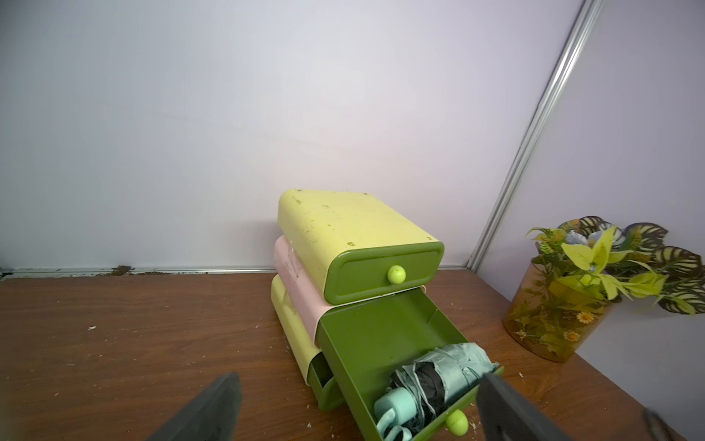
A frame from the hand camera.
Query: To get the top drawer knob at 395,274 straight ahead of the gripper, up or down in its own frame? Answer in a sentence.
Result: To aim directly at the top drawer knob at 395,274, the end effector must shift, in its own frame, down.
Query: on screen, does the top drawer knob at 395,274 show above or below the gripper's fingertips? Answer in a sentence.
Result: In the 2D image, the top drawer knob at 395,274 is above the gripper's fingertips.
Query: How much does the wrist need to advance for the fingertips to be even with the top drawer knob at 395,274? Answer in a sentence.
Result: Moving straight along its axis, the tool tip reaches the level of the top drawer knob at 395,274 after 19.8 centimeters.
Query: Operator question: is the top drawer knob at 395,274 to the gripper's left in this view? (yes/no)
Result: No.
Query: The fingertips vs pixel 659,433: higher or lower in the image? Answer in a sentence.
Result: The fingertips are higher in the image.
